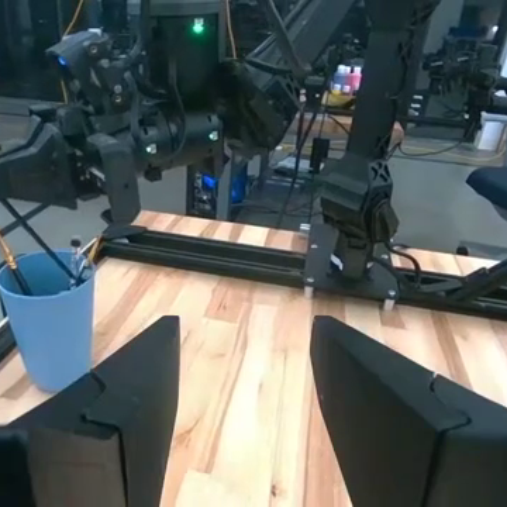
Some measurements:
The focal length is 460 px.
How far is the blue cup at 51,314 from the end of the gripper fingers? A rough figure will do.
32 centimetres
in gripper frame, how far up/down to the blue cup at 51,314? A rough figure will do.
down: 12 centimetres
